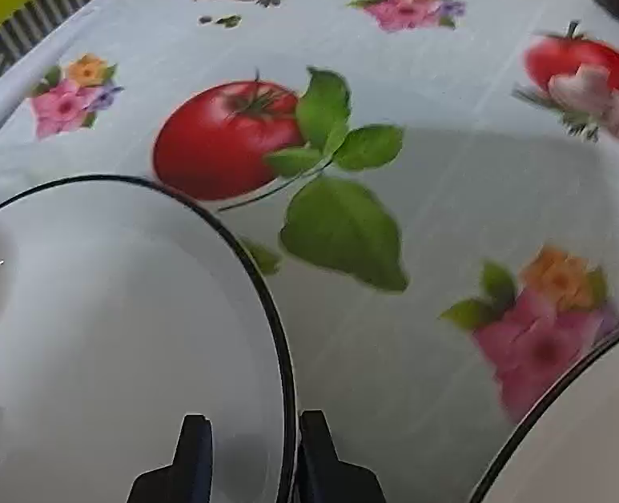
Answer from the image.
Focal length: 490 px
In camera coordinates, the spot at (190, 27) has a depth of 252 millimetres.
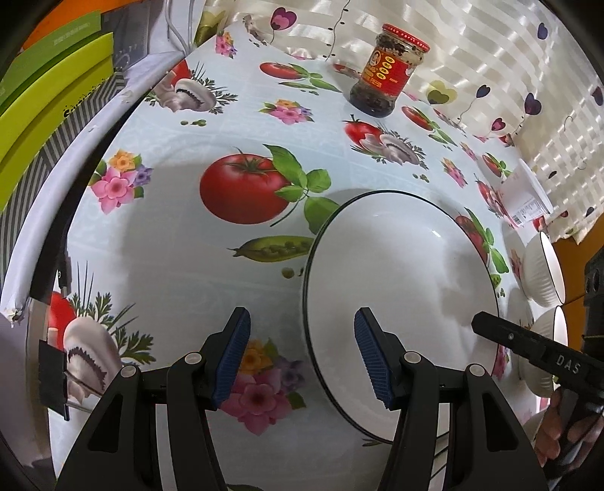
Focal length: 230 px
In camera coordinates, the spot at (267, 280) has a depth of 139 millimetres.
